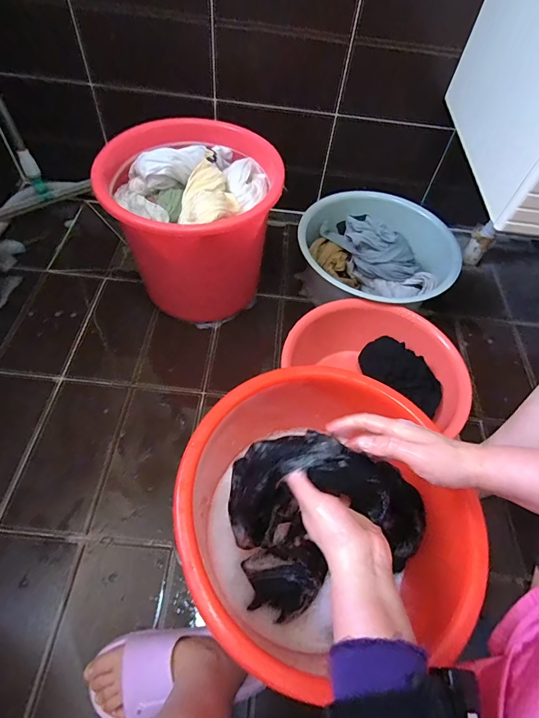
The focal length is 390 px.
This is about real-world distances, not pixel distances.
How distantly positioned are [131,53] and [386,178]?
71.4 centimetres

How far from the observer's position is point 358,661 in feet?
0.934

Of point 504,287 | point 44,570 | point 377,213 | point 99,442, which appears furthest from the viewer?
point 504,287

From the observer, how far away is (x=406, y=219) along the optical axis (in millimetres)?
981

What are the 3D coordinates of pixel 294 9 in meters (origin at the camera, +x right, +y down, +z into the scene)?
(0.054, -0.741, 0.823)

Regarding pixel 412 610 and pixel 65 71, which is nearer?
pixel 412 610

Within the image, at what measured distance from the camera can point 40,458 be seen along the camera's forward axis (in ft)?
2.328

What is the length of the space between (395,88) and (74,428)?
1037mm

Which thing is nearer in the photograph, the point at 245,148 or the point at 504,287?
the point at 245,148

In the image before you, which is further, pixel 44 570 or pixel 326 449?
pixel 44 570

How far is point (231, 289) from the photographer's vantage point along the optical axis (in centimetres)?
89.8

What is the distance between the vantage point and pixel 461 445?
1.225 feet

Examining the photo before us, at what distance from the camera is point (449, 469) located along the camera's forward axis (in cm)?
35.9

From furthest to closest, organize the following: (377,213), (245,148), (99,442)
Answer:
(377,213), (245,148), (99,442)

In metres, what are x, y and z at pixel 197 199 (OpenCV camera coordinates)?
(-0.130, -0.290, 0.704)

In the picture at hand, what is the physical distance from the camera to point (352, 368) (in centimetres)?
88.1

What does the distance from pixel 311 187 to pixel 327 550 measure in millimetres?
1026

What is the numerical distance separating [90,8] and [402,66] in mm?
695

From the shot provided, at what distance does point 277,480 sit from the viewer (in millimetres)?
404

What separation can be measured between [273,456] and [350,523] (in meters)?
0.112

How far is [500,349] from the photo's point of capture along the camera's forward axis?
3.178ft

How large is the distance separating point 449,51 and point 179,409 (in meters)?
0.967

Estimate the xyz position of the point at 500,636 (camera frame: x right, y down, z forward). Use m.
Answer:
(0.264, 0.318, 0.444)
